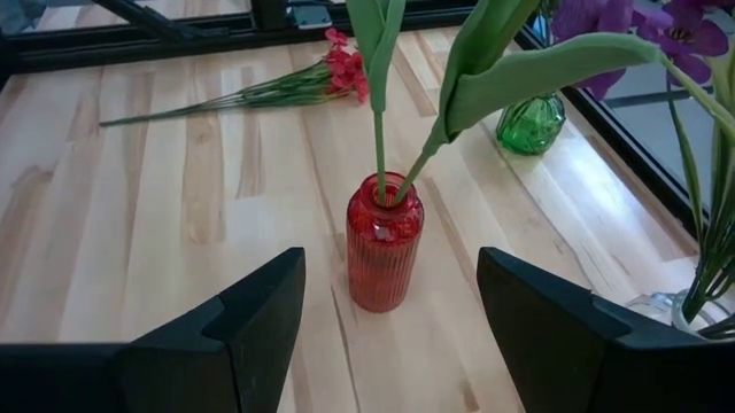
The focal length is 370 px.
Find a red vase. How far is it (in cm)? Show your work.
Pixel: (384, 227)
Edge pixels: (347, 242), (418, 242)
Apparent size = 418 − 347 = 71 px
Actual size ≈ 4.8 cm
Distance from the camera = focal length × actual size / apparent size = 370 × 4.8 / 71 = 25.0 cm
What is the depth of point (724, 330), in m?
0.202
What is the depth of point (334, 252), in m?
0.349
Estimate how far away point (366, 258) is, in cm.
25.3
